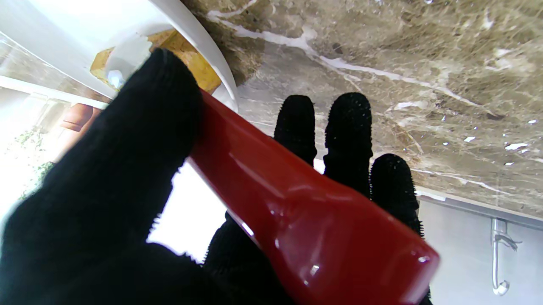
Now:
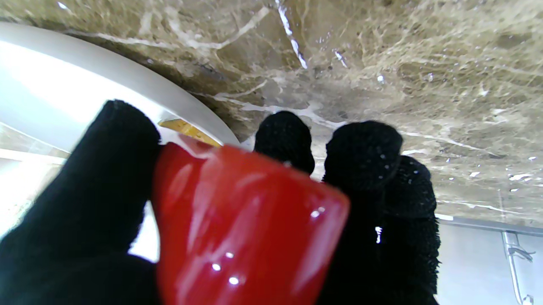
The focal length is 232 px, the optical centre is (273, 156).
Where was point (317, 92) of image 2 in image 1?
[310, 14]
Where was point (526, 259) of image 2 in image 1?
[511, 248]
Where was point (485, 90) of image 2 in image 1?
[490, 21]
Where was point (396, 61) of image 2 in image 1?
out of view
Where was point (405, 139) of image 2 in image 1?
[400, 88]
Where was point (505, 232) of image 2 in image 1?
[495, 219]
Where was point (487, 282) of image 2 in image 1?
[466, 263]
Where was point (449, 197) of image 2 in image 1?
[441, 167]
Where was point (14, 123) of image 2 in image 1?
[10, 32]
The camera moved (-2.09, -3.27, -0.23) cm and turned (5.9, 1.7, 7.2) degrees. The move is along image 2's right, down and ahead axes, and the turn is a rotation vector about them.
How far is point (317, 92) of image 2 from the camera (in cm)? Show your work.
Match in image 1: (310, 14)
Lens distortion: small
Without the rotation = (310, 14) rotated by (-5.9, -1.7, -7.2) degrees = (286, 43)
Disparity in y = 43 - 92 = -49 px
Pixels from centre = 43 - 156 = -113 px
Depth = (focal length × move down - pixels from centre × move ahead) / disparity = (232 × (-3.27) - (-113) × (-0.23)) / (-49) = (-758.64 - 25.99) / (-49) = -784.63 / (-49) = 16.0 cm
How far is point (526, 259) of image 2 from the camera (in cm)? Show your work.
Match in image 1: (511, 248)
Lens distortion: too large to triangulate
Estimated depth ≈ 39.0 cm
